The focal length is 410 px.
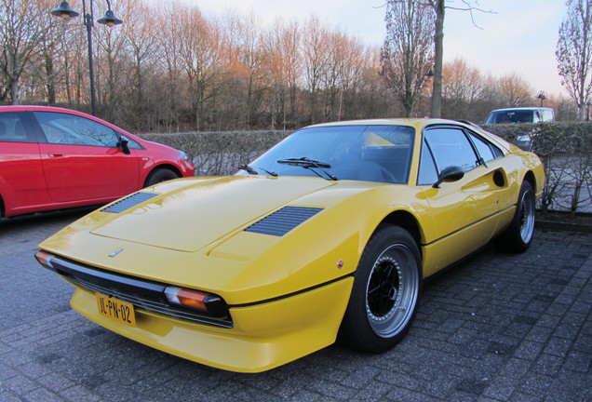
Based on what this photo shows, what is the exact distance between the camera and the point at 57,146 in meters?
5.08

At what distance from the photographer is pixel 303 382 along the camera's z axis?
77.4 inches

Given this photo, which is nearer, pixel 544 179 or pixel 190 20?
pixel 544 179

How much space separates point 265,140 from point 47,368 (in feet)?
24.2

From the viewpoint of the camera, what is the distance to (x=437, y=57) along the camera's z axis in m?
7.27

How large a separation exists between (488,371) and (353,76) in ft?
133

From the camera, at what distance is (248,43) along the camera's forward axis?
34.7 metres

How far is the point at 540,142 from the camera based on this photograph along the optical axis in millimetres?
5336

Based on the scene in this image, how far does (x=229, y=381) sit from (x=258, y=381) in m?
0.14

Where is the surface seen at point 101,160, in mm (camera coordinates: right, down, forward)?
(-2594, -541, 5457)

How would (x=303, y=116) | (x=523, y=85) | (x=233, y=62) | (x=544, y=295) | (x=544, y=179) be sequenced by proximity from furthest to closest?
(x=523, y=85) → (x=303, y=116) → (x=233, y=62) → (x=544, y=179) → (x=544, y=295)

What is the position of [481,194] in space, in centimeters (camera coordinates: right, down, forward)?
(144, -5, 317)

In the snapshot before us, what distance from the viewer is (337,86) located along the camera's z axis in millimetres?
40281

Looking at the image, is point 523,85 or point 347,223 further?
point 523,85

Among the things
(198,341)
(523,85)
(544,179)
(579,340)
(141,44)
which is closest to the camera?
(198,341)

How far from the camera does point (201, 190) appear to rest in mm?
2744

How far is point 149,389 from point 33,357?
31.7 inches

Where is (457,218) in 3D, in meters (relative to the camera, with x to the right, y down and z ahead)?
(1.11, 0.12, 2.81)

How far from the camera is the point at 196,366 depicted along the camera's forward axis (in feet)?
7.01

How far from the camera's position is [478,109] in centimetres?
4944

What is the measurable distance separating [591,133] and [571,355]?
3.89 meters

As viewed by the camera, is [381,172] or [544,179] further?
[544,179]

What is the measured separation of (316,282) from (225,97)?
109 feet
